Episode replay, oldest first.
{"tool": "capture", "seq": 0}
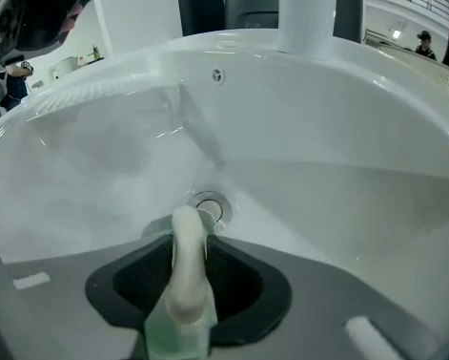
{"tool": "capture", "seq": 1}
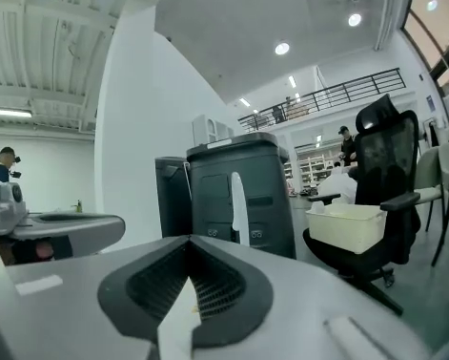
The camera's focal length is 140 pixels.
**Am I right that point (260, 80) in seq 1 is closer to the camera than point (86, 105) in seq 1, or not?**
no

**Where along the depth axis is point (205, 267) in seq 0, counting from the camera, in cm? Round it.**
10 cm

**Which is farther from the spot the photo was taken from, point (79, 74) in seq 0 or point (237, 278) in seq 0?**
point (79, 74) in seq 0

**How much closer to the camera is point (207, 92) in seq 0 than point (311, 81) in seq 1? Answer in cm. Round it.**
421 cm

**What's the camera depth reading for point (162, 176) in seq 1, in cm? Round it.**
94 cm

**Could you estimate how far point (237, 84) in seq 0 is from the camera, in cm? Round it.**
15 cm

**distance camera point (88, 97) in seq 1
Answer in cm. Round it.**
152 cm

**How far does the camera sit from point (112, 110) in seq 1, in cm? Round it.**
42 cm

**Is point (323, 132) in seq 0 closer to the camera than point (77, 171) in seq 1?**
yes

